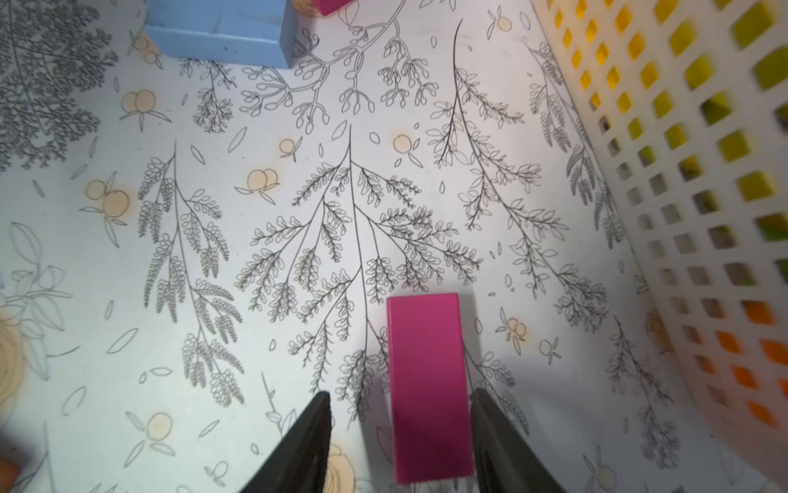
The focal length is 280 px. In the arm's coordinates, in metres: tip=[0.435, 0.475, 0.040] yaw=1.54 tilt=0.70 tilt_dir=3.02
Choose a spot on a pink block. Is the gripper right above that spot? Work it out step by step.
Pink block: at (433, 454)
Spot straight below the gripper: (397, 399)
Offset right in the picture ≈ 0.014 m
Offset up in the picture ≈ -0.018 m
Picture right, in the arm's axes = (cos(yaw), sin(yaw)) = (cos(1.54), sin(1.54)) = (0.031, 1.000)
Picture up, in the arm's axes = (-sin(yaw), cos(yaw)) = (-1.000, 0.031)
Move = offset right · picture right + offset up · picture up = 0.014 · (0.031, 1.000) + (-0.018) · (-1.000, 0.031) = (0.018, 0.013) m
New position = tip + move = (0.435, 0.475) + (0.018, 0.013) = (0.453, 0.488) m
Distance to move = √(0.018² + 0.013²) = 0.022 m
Lined up (within 0.02 m)? 0.022 ≥ 0.02, so no
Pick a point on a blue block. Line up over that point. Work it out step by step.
Blue block: at (236, 31)
Spot straight below the gripper: (397, 399)
Offset right in the picture ≈ -0.079 m
Offset up in the picture ≈ 0.148 m
Picture right, in the arm's axes = (cos(yaw), sin(yaw)) = (cos(1.54), sin(1.54)) = (0.031, 1.000)
Picture up, in the arm's axes = (-sin(yaw), cos(yaw)) = (-1.000, 0.031)
Move = offset right · picture right + offset up · picture up = -0.079 · (0.031, 1.000) + 0.148 · (-1.000, 0.031) = (-0.150, -0.074) m
New position = tip + move = (0.435, 0.475) + (-0.150, -0.074) = (0.285, 0.401) m
Distance to move = √((-0.150)² + (-0.074)²) = 0.167 m
Lined up before the move (within 0.02 m)? 0.167 ≥ 0.02, so no
